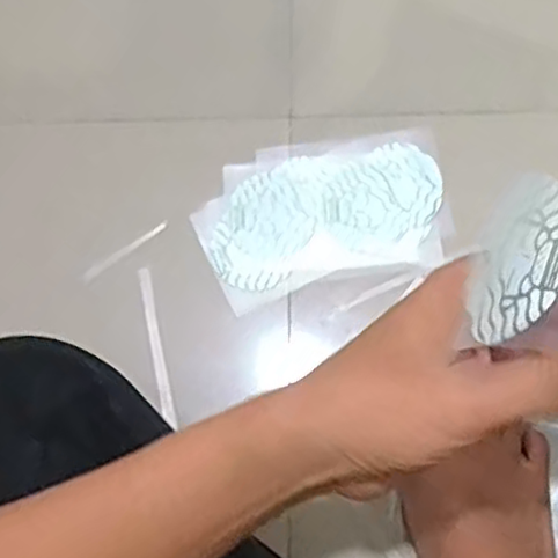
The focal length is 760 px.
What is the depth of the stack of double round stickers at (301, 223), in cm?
58.7
